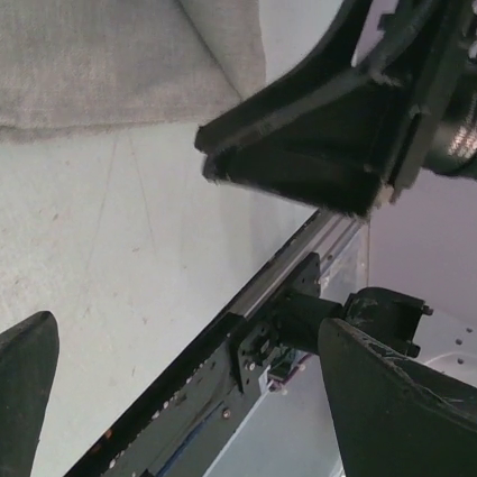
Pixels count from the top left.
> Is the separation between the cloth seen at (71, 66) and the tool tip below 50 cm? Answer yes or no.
Yes.
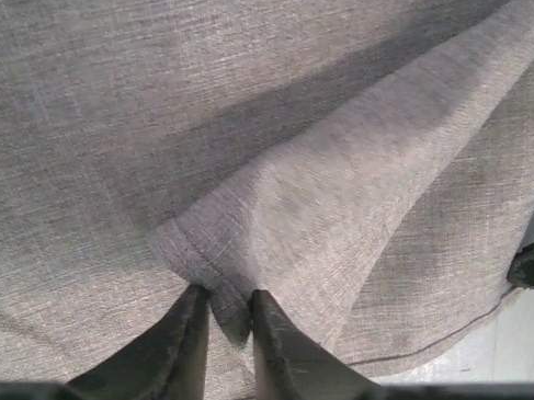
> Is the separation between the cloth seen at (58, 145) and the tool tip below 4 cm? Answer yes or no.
No.
